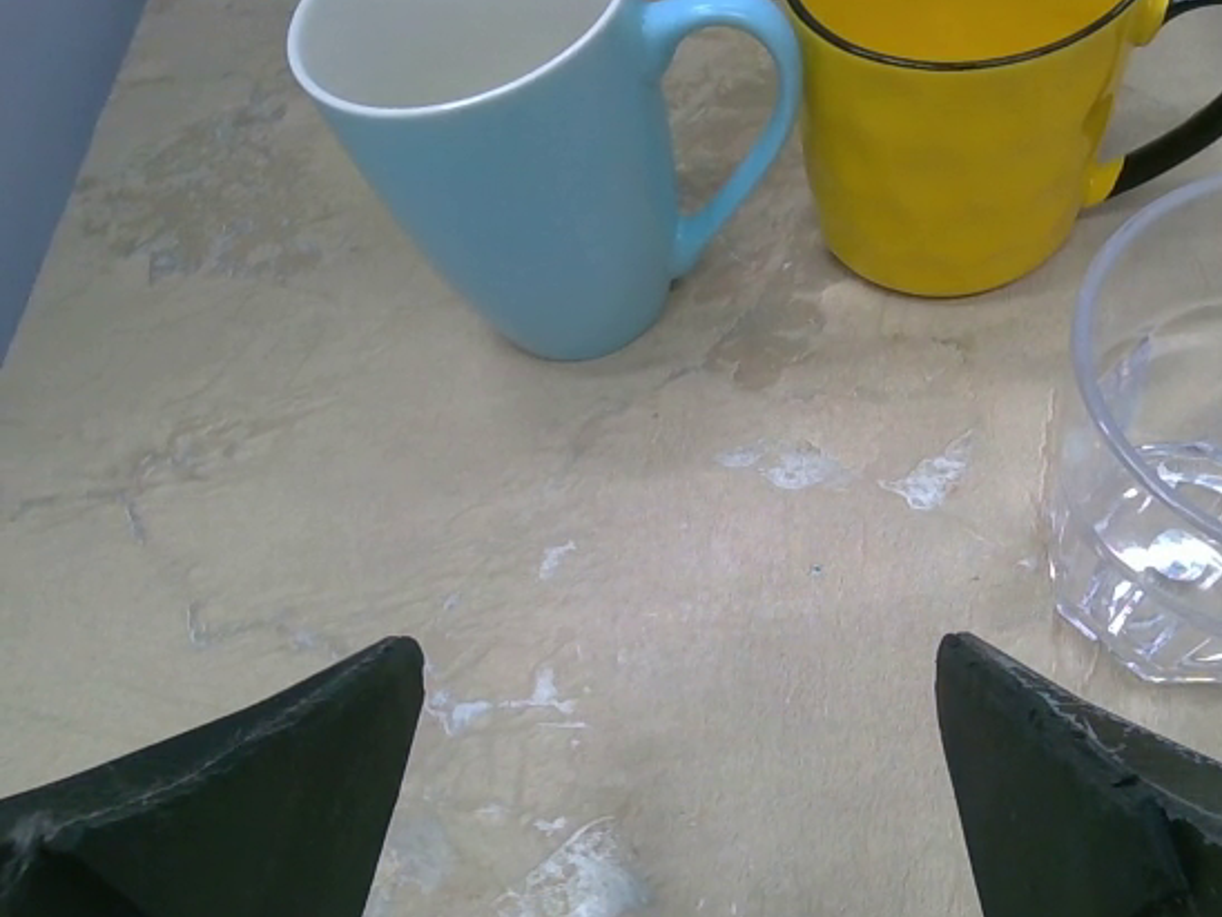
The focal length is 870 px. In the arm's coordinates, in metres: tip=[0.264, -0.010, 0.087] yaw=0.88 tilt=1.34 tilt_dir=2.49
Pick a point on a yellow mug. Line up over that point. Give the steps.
Yellow mug: at (959, 83)
Going straight down, the gripper lands at: (741, 756)
Offset right in the image: about 0.063 m
Offset up in the image: about 0.125 m
Image right, in the arm's axes = (cos(yaw), sin(yaw)) = (cos(0.88), sin(0.88)) = (0.637, 0.771)
Image up, in the arm's axes = (-sin(yaw), cos(yaw)) = (-0.771, 0.637)
Move = offset right * image right + offset up * image up = 0.063 * (0.637, 0.771) + 0.125 * (-0.771, 0.637) = (-0.056, 0.128) m
New position = tip + move = (0.264, -0.010) + (-0.056, 0.128) = (0.208, 0.118) m
Length of the move = sqrt((-0.056)^2 + 0.128^2) = 0.140 m
Lined up before the move (within 0.02 m)? 0.140 >= 0.02, so no
